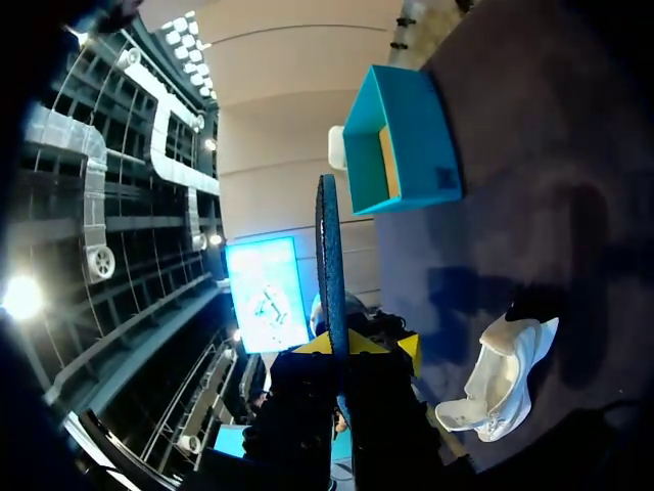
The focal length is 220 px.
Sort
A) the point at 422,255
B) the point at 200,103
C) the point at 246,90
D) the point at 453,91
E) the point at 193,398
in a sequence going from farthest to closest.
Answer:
the point at 200,103 > the point at 193,398 > the point at 246,90 > the point at 422,255 > the point at 453,91

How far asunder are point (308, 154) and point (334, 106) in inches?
23.80

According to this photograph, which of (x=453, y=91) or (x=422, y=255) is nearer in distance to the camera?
(x=453, y=91)

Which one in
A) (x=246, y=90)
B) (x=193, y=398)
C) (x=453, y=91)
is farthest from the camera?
(x=193, y=398)

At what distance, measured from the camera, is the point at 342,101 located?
72.08 inches

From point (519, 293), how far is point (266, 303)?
1852 mm

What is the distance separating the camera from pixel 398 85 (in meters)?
0.319

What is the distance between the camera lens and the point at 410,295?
2.219ft

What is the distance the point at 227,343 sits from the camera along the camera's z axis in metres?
5.677

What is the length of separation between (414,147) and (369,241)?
70.90 inches

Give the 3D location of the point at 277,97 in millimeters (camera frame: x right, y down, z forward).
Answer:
(-654, -1560, 1708)

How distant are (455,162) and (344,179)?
68.58 inches

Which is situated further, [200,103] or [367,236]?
[200,103]

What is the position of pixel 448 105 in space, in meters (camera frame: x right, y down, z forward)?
(0.213, -0.292, 0.321)

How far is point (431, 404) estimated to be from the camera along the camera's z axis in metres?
0.540

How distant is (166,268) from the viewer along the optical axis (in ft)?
13.614

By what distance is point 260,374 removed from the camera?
5981 mm

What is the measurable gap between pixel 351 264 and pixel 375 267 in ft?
0.860

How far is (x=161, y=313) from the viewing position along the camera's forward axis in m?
3.832

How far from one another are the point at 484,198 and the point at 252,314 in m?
1.917

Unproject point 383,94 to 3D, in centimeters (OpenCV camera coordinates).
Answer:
(7.7, -29.0, 31.6)

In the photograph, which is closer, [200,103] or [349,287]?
[349,287]

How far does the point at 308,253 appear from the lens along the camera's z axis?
1936mm
